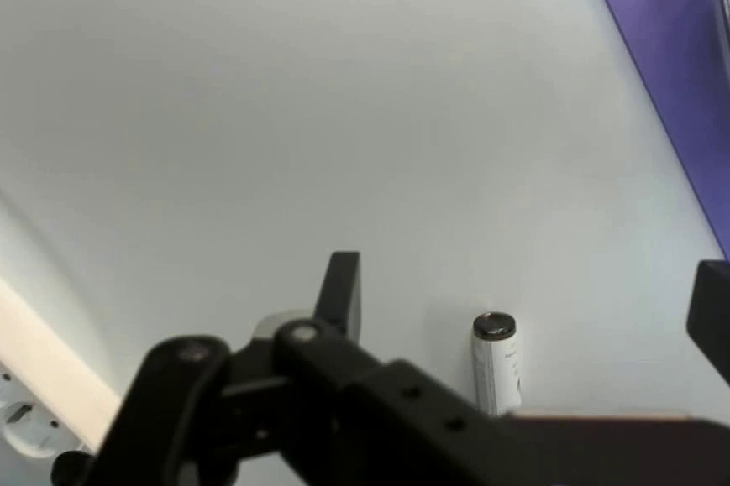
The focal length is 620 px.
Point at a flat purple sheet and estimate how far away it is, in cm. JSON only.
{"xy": [700, 97], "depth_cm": 30.2}
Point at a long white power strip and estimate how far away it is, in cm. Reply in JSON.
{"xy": [33, 349], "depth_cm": 37.7}
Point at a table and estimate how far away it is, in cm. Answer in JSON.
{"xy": [343, 115], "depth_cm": 32.8}
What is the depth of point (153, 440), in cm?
8.7
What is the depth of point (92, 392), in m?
0.386
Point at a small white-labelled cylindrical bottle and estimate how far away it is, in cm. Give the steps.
Location: (496, 370)
Endpoints: (472, 365), (520, 362)
Size in the image = √((520 − 472)² + (365 − 362)²) = 48 px
Real size ≈ 2.7 cm
Depth = focal length × real size ÷ size in the image = 620 × 2.7 ÷ 48 = 34.9 cm
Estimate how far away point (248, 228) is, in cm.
35.3
